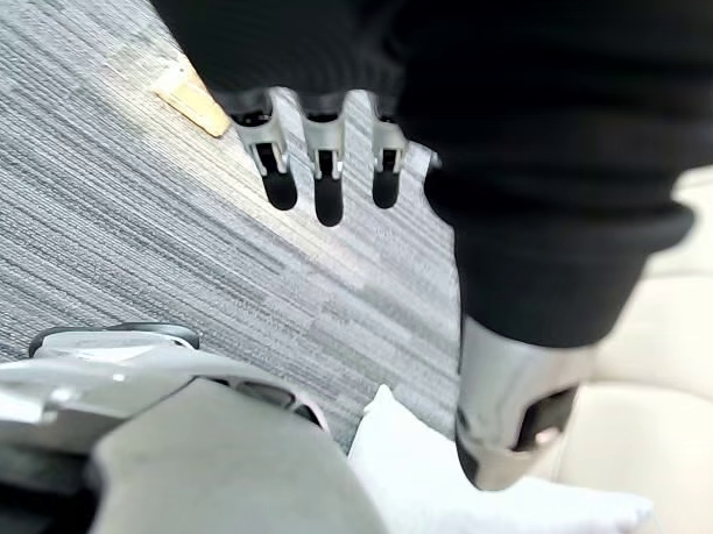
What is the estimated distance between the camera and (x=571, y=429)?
1.674 feet

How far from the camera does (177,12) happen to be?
66mm

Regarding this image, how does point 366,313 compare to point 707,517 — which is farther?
point 366,313

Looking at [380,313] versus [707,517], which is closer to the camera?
[707,517]

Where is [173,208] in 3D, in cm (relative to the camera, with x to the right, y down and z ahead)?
(-27.0, -8.6, 52.8)

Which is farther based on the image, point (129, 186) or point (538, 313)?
point (129, 186)

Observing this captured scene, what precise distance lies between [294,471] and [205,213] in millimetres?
534

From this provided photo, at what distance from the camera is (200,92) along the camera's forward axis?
0.569m

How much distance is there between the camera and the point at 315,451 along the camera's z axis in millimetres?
95

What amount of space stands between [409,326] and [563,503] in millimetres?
369

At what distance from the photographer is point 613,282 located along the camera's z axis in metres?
0.059

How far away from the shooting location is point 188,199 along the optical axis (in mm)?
539

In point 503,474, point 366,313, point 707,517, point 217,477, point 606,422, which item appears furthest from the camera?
point 366,313

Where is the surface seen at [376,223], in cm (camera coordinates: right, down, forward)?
(4.0, -8.5, 68.2)

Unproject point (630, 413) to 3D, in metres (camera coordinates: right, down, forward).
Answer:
(0.366, 0.196, 0.456)

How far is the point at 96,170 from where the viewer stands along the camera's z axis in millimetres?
493

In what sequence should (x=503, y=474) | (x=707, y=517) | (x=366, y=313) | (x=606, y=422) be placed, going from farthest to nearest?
(x=366, y=313) → (x=606, y=422) → (x=707, y=517) → (x=503, y=474)

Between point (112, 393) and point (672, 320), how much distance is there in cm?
64.8

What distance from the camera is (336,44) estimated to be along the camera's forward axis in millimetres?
65

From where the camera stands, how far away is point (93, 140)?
497 millimetres

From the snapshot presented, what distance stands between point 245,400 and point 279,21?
3.18 inches

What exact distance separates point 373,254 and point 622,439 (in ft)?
1.509

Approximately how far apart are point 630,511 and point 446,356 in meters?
0.391
